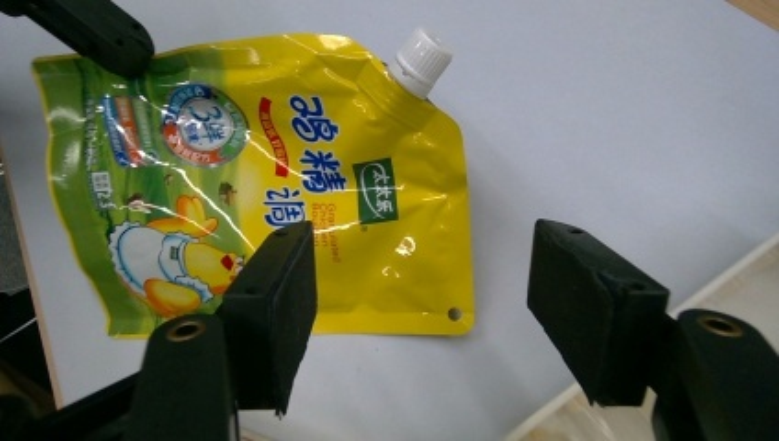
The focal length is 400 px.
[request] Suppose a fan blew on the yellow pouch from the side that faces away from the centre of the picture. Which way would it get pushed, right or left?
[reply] Right.
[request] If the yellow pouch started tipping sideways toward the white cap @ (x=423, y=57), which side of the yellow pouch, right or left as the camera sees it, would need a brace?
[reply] Right.
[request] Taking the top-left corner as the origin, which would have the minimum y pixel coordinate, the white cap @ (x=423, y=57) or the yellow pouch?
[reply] The white cap.
